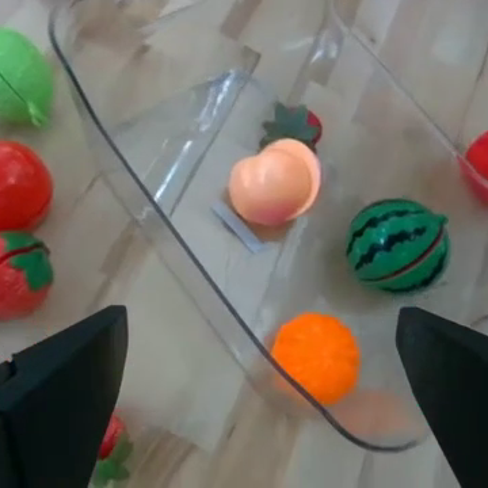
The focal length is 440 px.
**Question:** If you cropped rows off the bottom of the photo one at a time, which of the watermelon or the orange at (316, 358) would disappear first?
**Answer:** the orange

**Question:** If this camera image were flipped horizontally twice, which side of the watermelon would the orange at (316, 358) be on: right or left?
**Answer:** left

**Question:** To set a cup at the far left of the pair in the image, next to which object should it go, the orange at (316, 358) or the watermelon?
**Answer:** the orange

